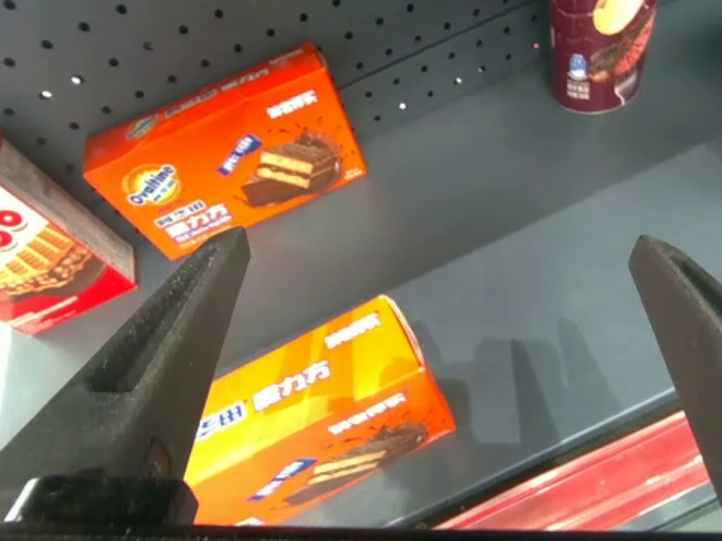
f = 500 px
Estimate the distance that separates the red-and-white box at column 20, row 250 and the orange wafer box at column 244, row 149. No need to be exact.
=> ~17 centimetres
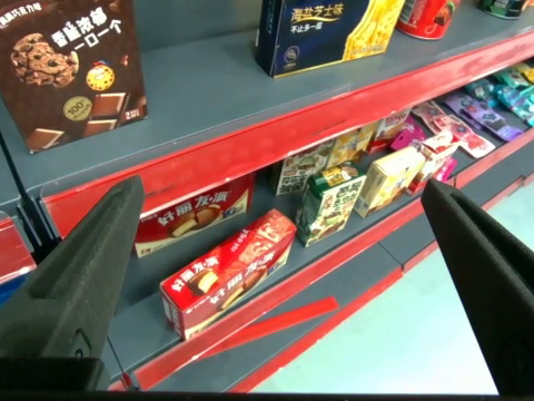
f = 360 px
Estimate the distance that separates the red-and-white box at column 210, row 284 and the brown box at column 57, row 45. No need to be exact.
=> ~44 centimetres
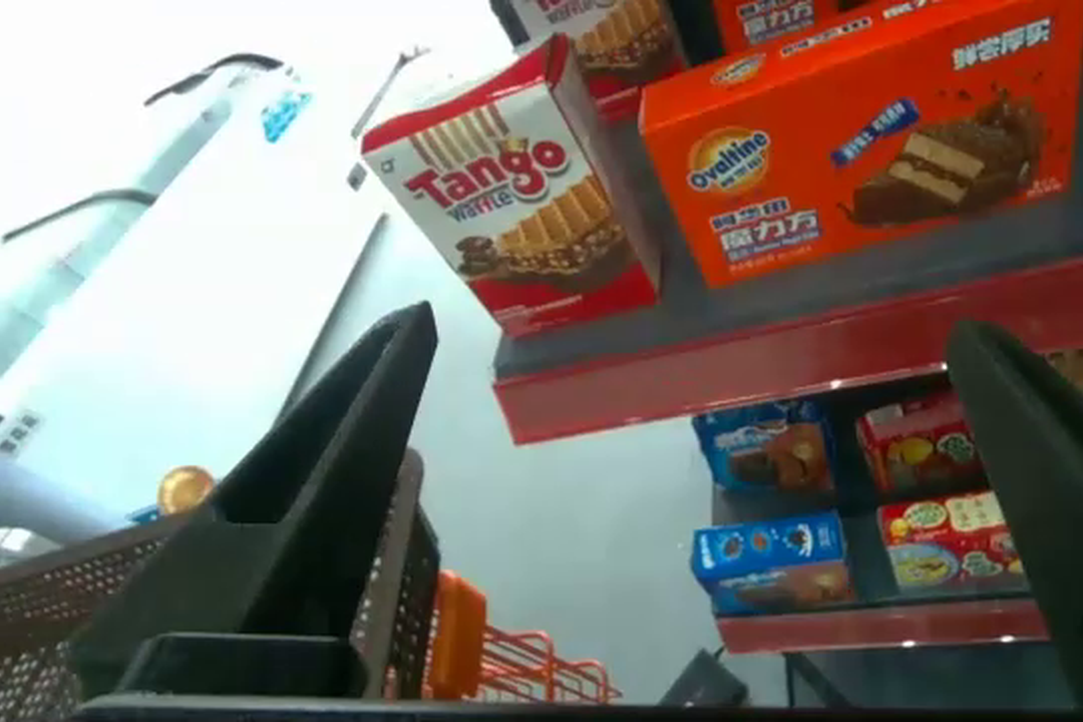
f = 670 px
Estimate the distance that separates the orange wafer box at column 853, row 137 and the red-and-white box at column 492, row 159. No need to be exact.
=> ~16 centimetres
